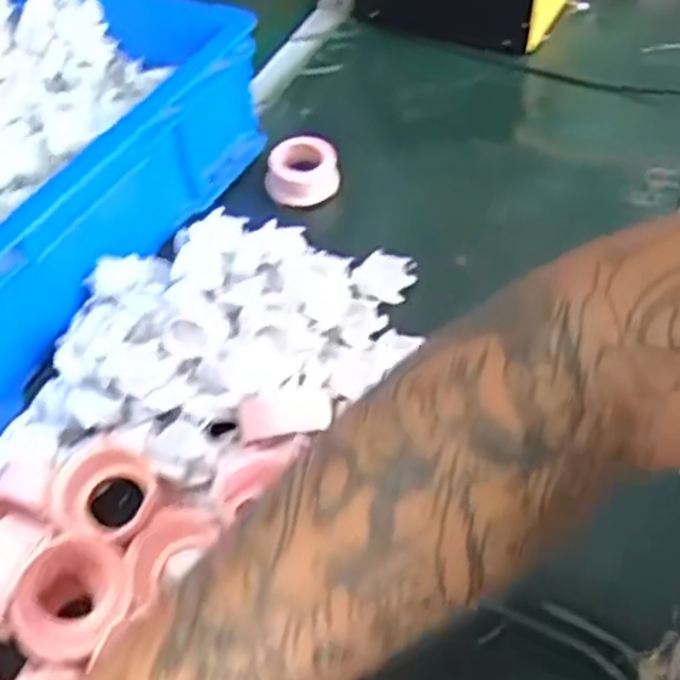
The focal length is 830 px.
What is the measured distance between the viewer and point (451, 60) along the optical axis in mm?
762

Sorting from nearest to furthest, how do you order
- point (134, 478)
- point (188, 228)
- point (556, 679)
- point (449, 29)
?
1. point (556, 679)
2. point (134, 478)
3. point (188, 228)
4. point (449, 29)

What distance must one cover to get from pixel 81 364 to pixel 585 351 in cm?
31.5

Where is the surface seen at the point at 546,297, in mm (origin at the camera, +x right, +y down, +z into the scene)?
(74, -16, 304)

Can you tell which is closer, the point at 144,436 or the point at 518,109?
the point at 144,436

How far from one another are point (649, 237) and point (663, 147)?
16.22 inches

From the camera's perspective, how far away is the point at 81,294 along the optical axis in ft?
1.814

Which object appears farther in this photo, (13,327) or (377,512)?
(13,327)

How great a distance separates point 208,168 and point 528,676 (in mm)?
411

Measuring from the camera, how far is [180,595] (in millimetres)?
288

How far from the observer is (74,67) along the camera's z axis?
64.8cm

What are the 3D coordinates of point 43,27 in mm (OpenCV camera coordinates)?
(-242, -254, 655)

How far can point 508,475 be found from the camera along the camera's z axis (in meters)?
0.286

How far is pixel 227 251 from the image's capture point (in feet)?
1.867

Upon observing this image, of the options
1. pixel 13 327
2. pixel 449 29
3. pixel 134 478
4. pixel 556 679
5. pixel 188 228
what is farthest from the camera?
pixel 449 29

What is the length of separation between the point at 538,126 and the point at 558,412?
17.81 inches

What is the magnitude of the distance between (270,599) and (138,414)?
0.232m

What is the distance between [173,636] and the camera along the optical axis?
10.89 inches

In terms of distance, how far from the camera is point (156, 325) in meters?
0.507

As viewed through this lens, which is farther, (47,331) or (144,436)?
(47,331)

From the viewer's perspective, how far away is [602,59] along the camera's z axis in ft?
2.393

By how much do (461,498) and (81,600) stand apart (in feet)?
0.864

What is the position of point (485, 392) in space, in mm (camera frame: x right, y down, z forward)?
(49, 18, 288)
